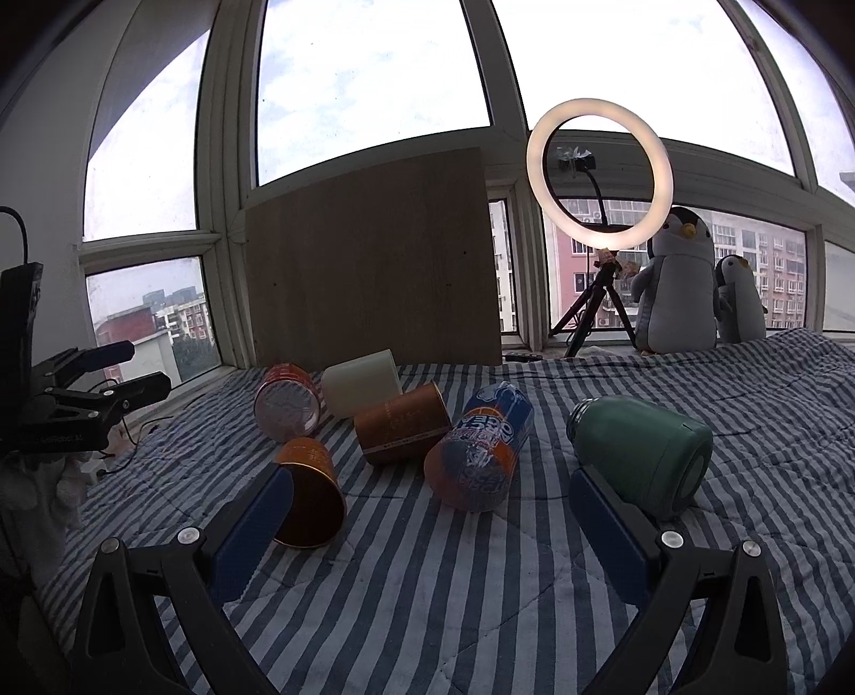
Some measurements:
[request] Suppose a half-photo thumbnail must exclude the green flask. Which half, left or right, should it show?
A) left B) right
[reply] A
[request] Suppose the picture is reflected across a vertical line. Would the green flask then sit to the right or left of the blue-orange cup?
A) right B) left
[reply] B
